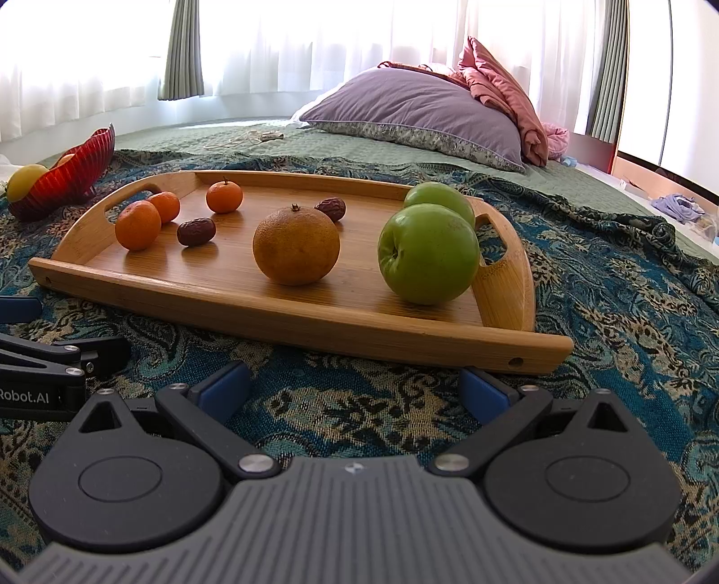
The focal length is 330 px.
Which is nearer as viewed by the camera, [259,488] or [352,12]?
[259,488]

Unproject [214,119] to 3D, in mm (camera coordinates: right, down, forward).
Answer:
(-754, -891, 1529)

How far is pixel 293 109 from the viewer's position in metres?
1.509

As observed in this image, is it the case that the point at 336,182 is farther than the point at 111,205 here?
Yes

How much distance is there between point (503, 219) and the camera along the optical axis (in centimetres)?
24.8

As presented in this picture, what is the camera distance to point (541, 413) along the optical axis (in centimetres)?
7.1

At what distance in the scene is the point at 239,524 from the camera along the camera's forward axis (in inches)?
1.54

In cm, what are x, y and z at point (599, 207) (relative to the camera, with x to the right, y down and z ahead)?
(49.1, -15.8, 53.1)

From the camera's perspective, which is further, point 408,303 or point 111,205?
point 111,205

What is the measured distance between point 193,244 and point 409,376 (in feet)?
0.599

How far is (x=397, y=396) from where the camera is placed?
146 millimetres

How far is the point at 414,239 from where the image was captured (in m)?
0.171

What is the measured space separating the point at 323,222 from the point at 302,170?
30.3cm

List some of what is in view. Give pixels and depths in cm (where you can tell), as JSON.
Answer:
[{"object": "red bowl", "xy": [67, 178]}, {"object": "wooden tray", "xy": [269, 301], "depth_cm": 15.5}]

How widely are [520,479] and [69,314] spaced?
0.815 feet

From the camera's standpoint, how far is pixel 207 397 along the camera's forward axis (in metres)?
0.091

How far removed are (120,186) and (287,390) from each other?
479 millimetres

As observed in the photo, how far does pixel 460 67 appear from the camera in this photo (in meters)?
0.956
